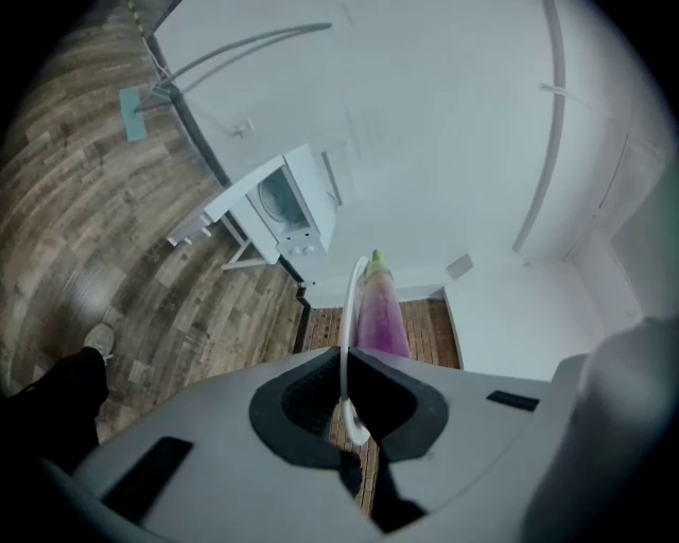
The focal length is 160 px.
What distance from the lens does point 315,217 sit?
2.138 ft

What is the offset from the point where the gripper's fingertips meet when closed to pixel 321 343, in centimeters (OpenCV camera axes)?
(-17.8, 61.3, 127.8)

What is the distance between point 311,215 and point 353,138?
45.1cm

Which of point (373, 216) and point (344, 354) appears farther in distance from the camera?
point (373, 216)

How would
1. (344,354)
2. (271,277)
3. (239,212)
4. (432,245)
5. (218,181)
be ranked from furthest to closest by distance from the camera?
1. (271,277)
2. (432,245)
3. (218,181)
4. (239,212)
5. (344,354)

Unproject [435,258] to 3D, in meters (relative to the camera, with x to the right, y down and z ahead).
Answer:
(0.761, -0.099, 1.172)

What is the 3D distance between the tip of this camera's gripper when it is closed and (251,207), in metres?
0.717

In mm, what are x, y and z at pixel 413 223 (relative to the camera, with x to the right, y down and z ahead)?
(470, -307, 962)

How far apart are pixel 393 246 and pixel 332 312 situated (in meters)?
0.874

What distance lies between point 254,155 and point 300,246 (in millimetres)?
600

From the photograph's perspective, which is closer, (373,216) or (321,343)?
(373,216)

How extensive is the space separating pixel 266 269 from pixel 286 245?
1.998 feet

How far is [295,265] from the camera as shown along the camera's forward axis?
139.1cm

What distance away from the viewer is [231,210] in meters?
0.523

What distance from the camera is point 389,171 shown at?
74.2 cm

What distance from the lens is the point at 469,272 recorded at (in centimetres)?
106.7

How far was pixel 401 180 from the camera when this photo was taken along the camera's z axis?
2.535ft

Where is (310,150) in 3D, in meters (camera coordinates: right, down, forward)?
(-0.151, -0.605, 0.684)

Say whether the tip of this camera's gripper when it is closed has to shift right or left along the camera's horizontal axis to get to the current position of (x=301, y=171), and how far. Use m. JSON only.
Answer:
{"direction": "left", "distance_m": 0.159}

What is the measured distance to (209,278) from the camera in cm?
76.8

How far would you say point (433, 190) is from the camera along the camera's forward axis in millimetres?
782

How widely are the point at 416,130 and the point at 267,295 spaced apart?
1.431m

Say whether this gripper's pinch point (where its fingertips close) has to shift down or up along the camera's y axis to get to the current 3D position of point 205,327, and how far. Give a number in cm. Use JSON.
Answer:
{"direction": "down", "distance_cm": 25.9}

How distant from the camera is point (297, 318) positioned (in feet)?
5.127

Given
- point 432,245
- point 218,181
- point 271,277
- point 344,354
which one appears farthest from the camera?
point 271,277

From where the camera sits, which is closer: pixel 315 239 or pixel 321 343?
pixel 315 239

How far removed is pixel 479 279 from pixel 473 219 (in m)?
0.580
